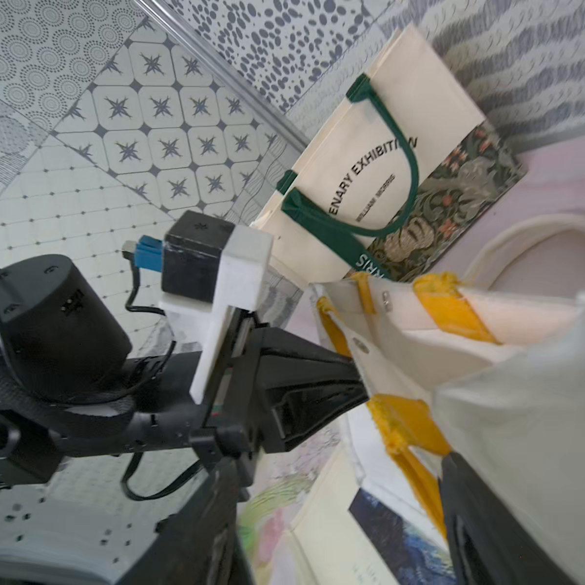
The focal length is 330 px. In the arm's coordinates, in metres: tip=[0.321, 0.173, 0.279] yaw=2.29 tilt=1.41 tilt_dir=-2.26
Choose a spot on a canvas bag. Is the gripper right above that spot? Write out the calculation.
Canvas bag: pixel (409, 132)
Spot straight below the gripper: right of the image
Error right in the image ≈ 0.046 m (measured in the arm's xy plane; from this camera angle, the point appears left of the landing spot)
Error up in the image ≈ 0.428 m
Image right, in the arm's axes = (cos(yaw), sin(yaw)) = (cos(2.29), sin(2.29)) = (-0.659, 0.752)
Image up, in the arm's axes = (-sin(yaw), cos(yaw)) = (-0.752, -0.659)
Move = error right × image right + error up × image up = 0.046 × (-0.659, 0.752) + 0.428 × (-0.752, -0.659) = (-0.352, -0.247) m
New position = tip + move = (0.321, 0.173) + (-0.352, -0.247) = (-0.031, -0.074) m
Length of the move = √((-0.352)² + (-0.247)²) = 0.430 m
Lined up (within 0.02 m)? 0.430 ≥ 0.02, so no
